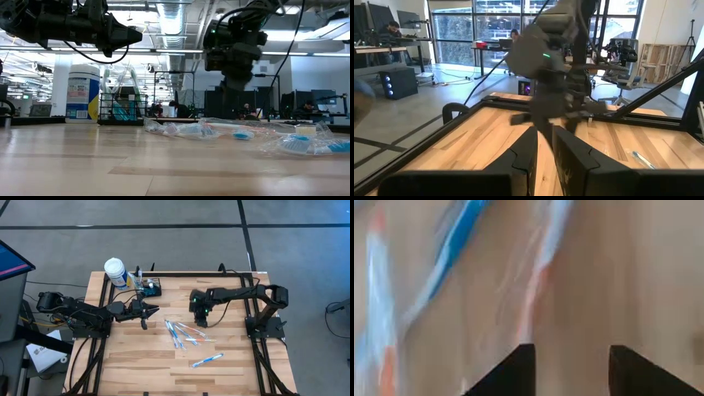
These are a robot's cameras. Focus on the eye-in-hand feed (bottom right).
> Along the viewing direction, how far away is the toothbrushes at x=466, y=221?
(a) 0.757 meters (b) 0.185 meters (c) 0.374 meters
b
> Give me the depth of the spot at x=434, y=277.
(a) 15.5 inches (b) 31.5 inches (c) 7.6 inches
c
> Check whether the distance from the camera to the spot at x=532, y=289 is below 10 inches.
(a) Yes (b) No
a
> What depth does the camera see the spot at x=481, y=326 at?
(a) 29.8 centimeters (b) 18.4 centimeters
b
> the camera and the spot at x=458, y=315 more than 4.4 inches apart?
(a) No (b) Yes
b
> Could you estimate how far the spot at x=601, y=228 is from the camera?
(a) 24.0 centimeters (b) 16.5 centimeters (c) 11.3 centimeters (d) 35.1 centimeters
b
